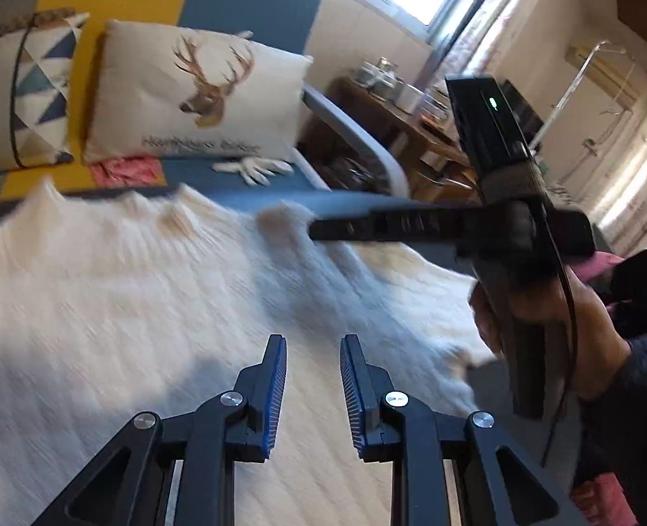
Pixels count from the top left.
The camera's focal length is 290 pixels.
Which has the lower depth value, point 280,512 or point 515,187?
point 280,512
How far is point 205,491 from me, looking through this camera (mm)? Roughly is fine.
43
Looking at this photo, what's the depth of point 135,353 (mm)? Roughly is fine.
107
